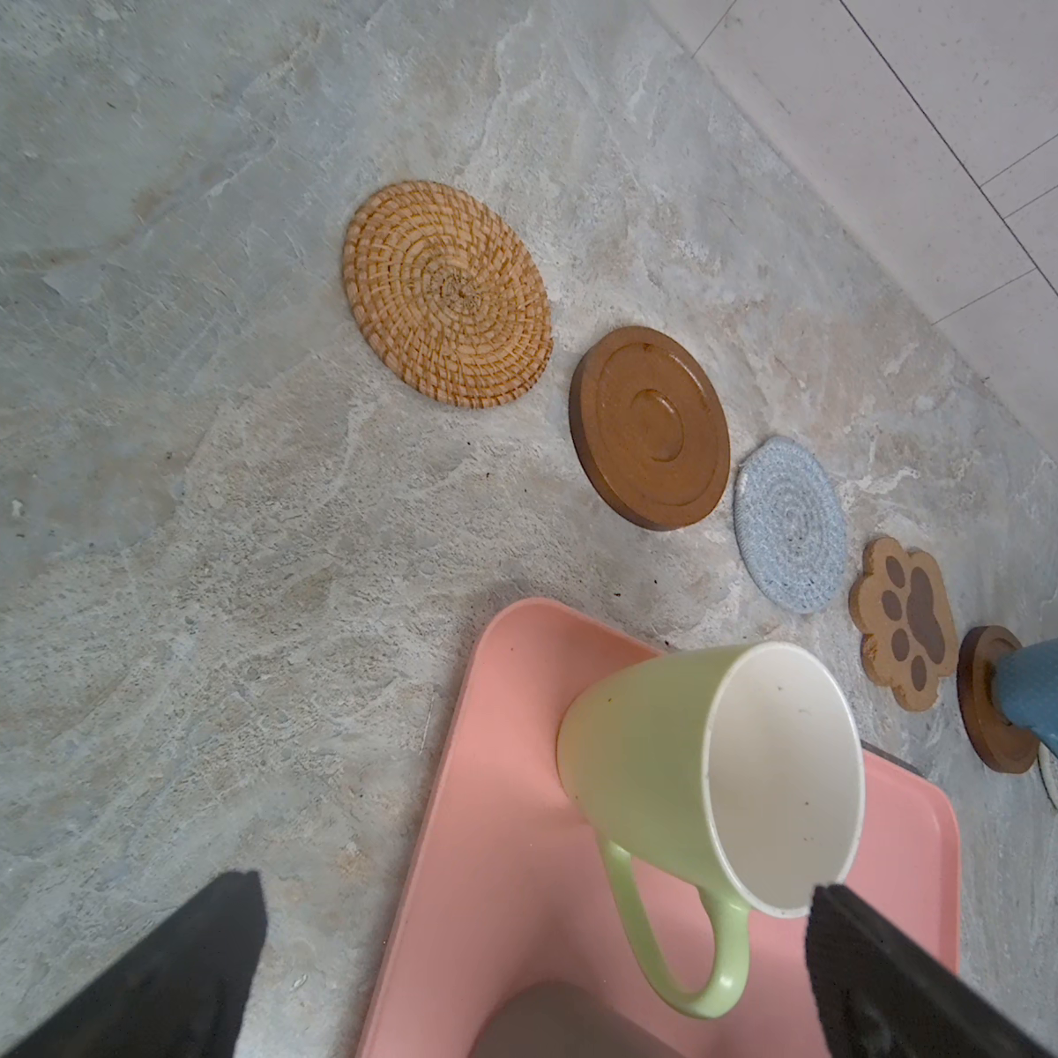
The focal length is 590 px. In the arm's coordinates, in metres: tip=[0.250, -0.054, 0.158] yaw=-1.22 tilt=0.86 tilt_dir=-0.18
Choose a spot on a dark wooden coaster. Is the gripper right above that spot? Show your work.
Dark wooden coaster: pixel (650, 431)
Where the gripper would land: (322, 802)
Offset right in the picture ≈ 0.161 m
Offset up in the picture ≈ 0.174 m
Picture right, in the arm's axes = (cos(yaw), sin(yaw)) = (cos(-1.22), sin(-1.22)) = (0.344, -0.939)
Picture up, in the arm's axes = (-sin(yaw), cos(yaw)) = (0.939, 0.344)
Move = offset right * picture right + offset up * picture up = 0.161 * (0.344, -0.939) + 0.174 * (0.939, 0.344) = (0.219, -0.091) m
Target = tip + move = (0.250, -0.054) + (0.219, -0.091) = (0.469, -0.145) m
Length of the move = sqrt(0.219^2 + (-0.091)^2) = 0.237 m
Lined up (within 0.02 m)? 0.237 >= 0.02, so no
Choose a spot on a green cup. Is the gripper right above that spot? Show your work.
Green cup: pixel (691, 773)
Where the gripper would land: (322, 802)
Offset right in the picture ≈ 0.088 m
Offset up in the picture ≈ 0.011 m
Picture right, in the arm's axes = (cos(yaw), sin(yaw)) = (cos(-1.22), sin(-1.22)) = (0.344, -0.939)
Picture up, in the arm's axes = (-sin(yaw), cos(yaw)) = (0.939, 0.344)
Move = offset right * picture right + offset up * picture up = 0.088 * (0.344, -0.939) + 0.011 * (0.939, 0.344) = (0.041, -0.079) m
Target = tip + move = (0.250, -0.054) + (0.041, -0.079) = (0.291, -0.133) m
Length of the move = sqrt(0.041^2 + (-0.079)^2) = 0.089 m
Lined up (within 0.02 m)? 0.089 >= 0.02, so no
